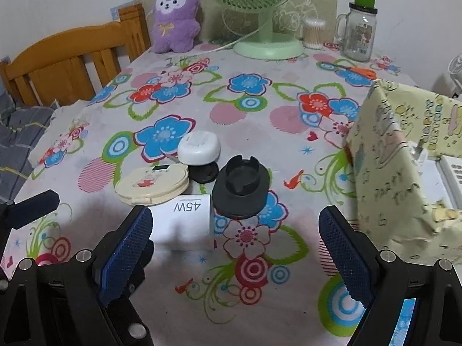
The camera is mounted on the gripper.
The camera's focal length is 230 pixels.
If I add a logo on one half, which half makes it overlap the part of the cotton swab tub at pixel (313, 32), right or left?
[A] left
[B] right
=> [B]
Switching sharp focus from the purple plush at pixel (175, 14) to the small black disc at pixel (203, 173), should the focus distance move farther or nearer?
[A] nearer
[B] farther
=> [A]
